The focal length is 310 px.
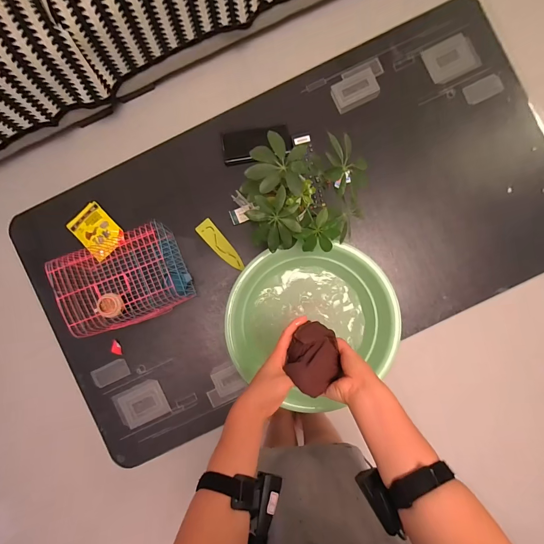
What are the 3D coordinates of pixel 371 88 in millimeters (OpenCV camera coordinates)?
(237, -436, 821)

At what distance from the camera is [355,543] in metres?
0.396

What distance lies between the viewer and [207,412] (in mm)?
737

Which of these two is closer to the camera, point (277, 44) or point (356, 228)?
point (356, 228)

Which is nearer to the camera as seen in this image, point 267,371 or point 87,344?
point 267,371

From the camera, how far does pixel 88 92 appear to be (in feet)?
3.452

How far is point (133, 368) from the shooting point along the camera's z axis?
2.440ft

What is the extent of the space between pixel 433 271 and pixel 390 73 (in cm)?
49.1

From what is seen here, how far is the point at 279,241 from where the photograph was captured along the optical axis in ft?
1.772

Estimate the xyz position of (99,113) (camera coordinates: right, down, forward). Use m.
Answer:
(-0.650, -0.579, 1.201)

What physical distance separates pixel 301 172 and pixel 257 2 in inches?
34.54

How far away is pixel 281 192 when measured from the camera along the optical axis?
51.8 cm

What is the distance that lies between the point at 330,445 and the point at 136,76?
4.327 feet

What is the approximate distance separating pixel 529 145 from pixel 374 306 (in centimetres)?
55.7

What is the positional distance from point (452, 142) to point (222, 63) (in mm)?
919

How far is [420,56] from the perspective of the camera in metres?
0.833

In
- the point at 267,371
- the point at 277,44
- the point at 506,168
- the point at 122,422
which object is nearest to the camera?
the point at 267,371

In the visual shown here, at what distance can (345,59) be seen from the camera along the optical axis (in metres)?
0.841

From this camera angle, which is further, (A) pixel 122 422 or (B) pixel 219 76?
(B) pixel 219 76

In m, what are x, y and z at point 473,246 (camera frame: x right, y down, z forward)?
(0.478, -0.053, 0.785)

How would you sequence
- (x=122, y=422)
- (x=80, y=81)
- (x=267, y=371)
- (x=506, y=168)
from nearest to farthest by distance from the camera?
1. (x=267, y=371)
2. (x=122, y=422)
3. (x=506, y=168)
4. (x=80, y=81)

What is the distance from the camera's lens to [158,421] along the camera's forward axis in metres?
0.721

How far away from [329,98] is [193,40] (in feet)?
1.990
